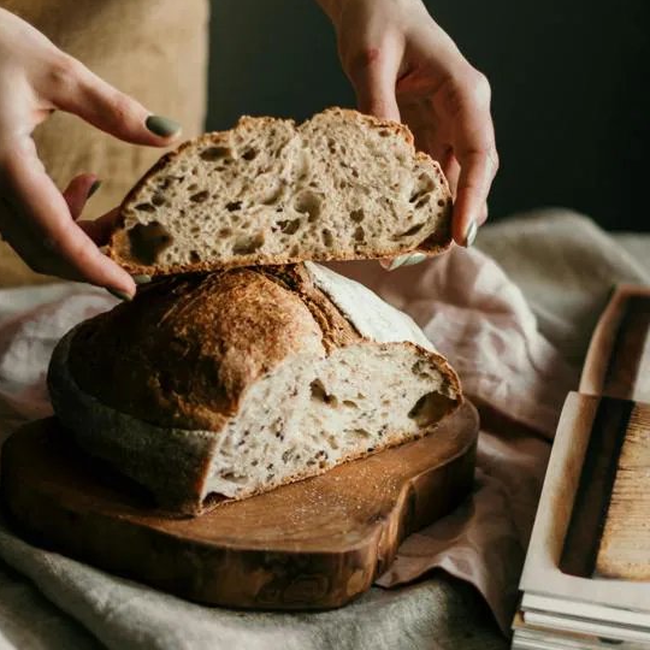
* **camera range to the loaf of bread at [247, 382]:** 37.5 in
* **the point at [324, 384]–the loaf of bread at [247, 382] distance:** 2.6 in
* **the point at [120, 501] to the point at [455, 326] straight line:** 14.0 in
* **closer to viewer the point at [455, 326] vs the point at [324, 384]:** the point at [324, 384]
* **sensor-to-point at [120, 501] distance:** 38.1 in
